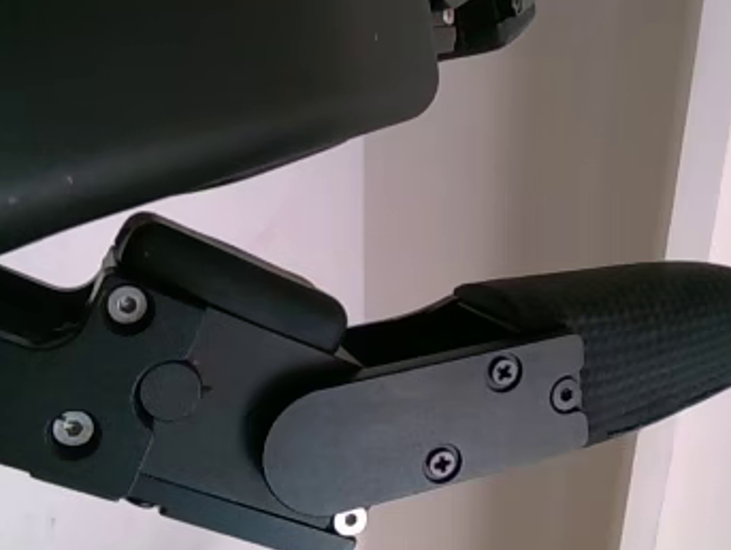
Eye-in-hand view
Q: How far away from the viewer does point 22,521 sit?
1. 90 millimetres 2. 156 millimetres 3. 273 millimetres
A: 3
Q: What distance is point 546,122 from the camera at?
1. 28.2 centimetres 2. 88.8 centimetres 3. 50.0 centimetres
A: 3
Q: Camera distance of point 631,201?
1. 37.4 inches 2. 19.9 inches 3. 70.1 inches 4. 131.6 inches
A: 2
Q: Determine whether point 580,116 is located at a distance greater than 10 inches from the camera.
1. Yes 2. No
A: 1
